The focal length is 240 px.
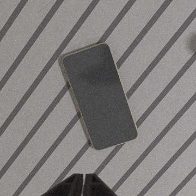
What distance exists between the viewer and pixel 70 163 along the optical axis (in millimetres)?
389

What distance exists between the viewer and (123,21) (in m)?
0.34

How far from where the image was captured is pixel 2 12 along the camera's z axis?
1.144ft

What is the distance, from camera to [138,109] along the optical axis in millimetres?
368

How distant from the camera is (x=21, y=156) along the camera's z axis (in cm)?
39.0

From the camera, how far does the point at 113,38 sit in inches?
13.75

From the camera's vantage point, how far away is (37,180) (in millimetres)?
397

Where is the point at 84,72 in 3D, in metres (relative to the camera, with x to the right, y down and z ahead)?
(-0.020, -0.039, 0.352)

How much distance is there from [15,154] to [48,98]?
0.363ft

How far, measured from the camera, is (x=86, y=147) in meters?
0.38

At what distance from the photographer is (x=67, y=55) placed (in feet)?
1.14

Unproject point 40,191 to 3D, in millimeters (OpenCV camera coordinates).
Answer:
(-97, 158, 400)

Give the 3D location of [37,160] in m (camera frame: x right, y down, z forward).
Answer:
(-0.100, 0.104, 0.390)

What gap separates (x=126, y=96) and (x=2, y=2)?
0.747 feet
